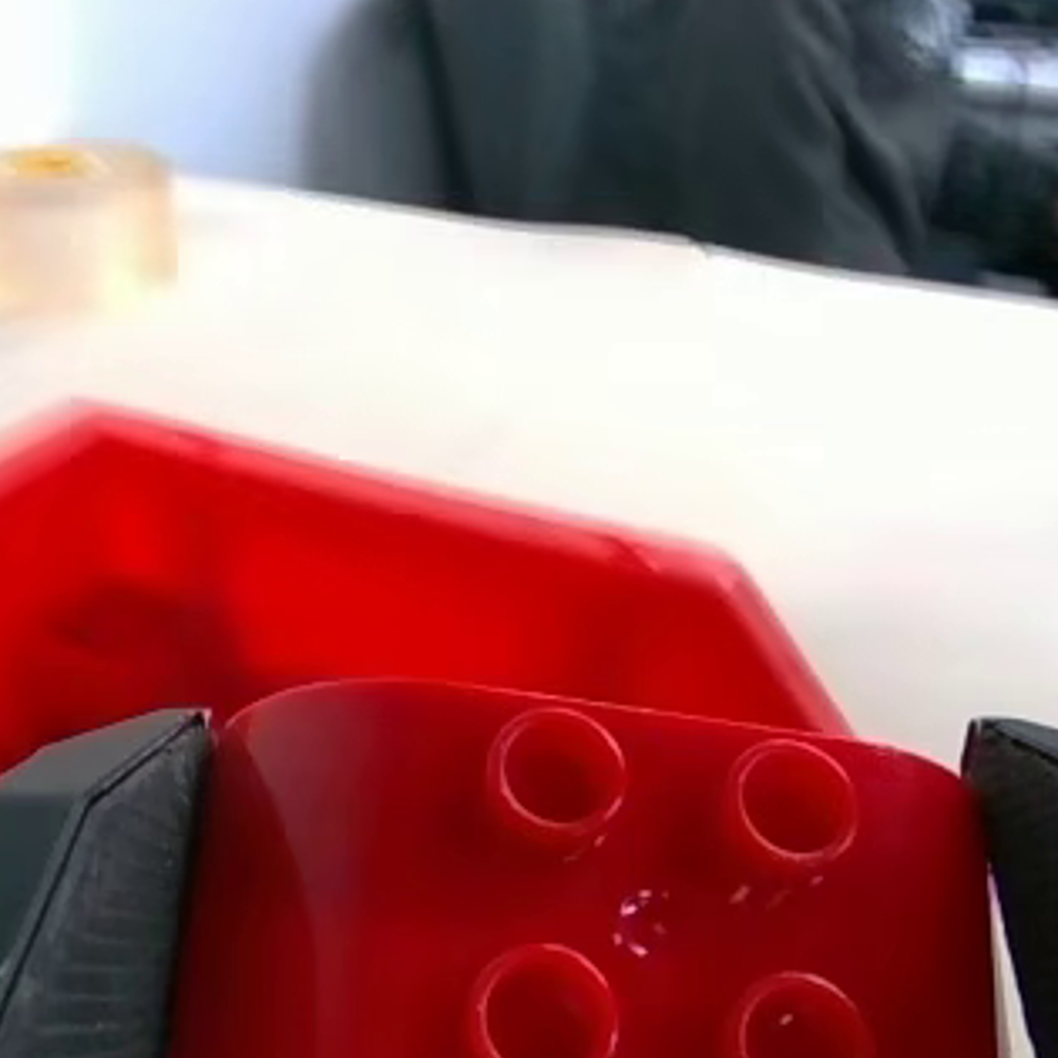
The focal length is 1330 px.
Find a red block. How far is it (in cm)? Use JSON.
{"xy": [599, 945], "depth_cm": 8.5}
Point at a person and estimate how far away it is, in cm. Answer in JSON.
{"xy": [838, 75], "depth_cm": 89.4}
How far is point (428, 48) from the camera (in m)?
0.941
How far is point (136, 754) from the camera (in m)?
0.087
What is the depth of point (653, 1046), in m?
0.083
